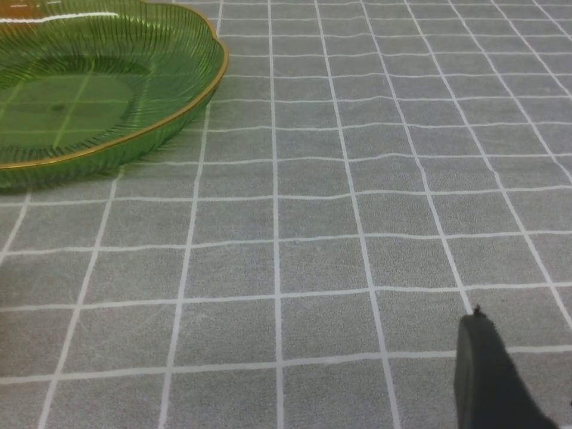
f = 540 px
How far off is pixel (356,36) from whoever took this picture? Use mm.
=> 543 millimeters
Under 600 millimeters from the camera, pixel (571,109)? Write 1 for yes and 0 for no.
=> 1
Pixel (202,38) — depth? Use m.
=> 0.44 meters
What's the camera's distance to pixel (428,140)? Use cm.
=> 40 centimeters
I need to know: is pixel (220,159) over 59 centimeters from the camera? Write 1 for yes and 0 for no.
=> 0
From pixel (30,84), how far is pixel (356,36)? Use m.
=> 0.30 meters
